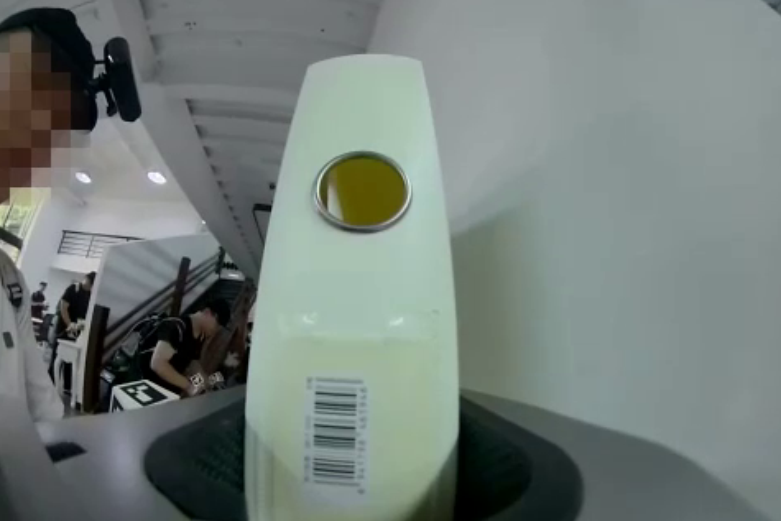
Jaw opening for the metal eyelet? For the metal eyelet, the width is 1.6 inches.
how far away is the barcode label from the camera in this shot Along the camera's viewing axis, the barcode label is 3.0 inches out.
